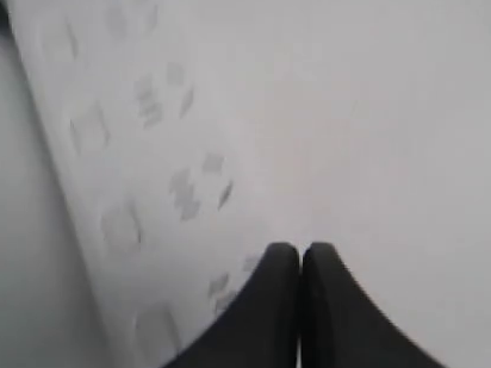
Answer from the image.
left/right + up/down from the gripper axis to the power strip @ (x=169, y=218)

Left: 4.9cm and down: 3.3cm.

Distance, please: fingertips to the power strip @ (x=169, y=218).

Approximately 12.5cm.

